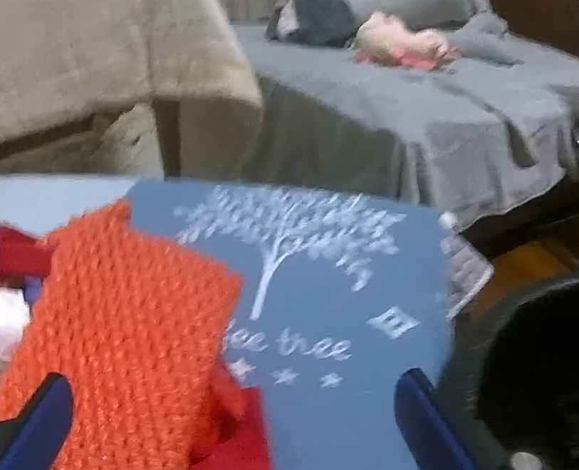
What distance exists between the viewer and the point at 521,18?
227.6cm

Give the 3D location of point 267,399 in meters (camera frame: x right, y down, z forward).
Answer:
(-0.011, 0.095, 0.240)

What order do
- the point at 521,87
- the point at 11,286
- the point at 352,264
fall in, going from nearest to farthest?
the point at 11,286, the point at 352,264, the point at 521,87

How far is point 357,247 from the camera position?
368 mm

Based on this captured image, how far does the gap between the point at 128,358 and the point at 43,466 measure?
0.347 ft

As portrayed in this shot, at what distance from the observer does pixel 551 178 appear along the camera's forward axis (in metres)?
1.120

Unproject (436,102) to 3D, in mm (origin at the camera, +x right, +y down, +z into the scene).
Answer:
(332, -294, 908)

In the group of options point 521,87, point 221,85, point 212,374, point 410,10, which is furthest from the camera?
point 410,10

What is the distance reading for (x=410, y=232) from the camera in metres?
0.385

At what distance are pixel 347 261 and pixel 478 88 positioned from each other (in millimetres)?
906

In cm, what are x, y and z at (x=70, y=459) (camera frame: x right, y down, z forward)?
(-8.7, 9.2, 14.5)

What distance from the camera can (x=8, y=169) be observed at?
5.722 feet

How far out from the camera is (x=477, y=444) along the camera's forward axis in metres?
0.076

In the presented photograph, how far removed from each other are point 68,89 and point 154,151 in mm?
1265

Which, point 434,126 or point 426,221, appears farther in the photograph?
point 434,126

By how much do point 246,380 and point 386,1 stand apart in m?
1.631

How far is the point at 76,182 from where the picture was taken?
0.478m

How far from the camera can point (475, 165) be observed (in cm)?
92.8

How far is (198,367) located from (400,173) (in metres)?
0.684

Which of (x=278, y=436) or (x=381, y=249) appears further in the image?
(x=381, y=249)

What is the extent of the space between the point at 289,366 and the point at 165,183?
27.9cm

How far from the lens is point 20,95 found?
560mm
